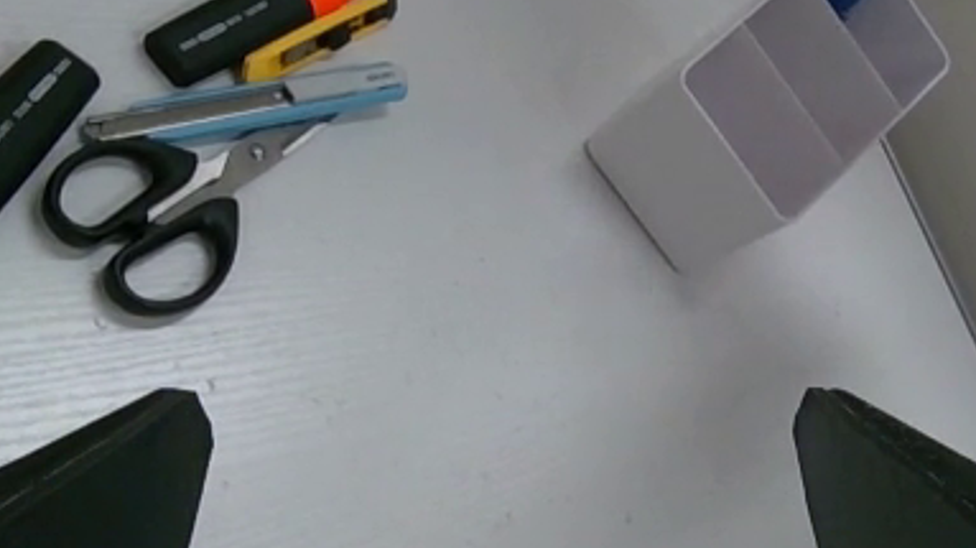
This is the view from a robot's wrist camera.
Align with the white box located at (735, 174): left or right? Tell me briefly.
Right, no doubt.
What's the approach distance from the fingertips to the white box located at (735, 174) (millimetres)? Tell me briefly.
274 millimeters along the approach axis.
